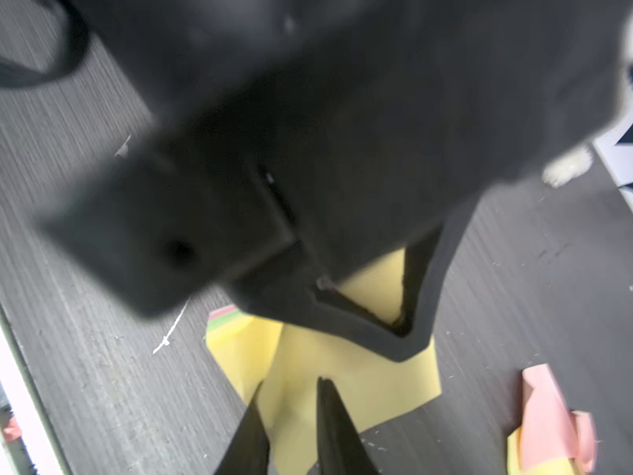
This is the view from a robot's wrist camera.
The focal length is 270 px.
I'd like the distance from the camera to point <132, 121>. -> Roughly 20.4 centimetres from the viewpoint.
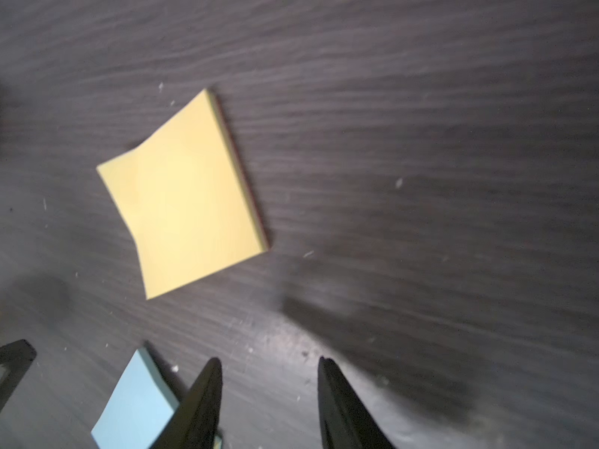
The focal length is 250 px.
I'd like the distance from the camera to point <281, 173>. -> Roughly 11.0 centimetres from the viewpoint.
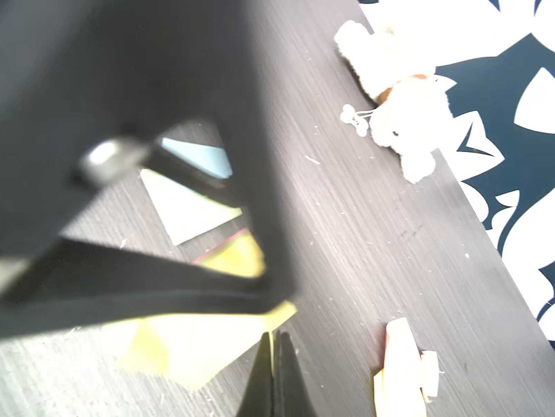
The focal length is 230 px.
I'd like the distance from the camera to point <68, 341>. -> Roughly 18.1 centimetres from the viewpoint.
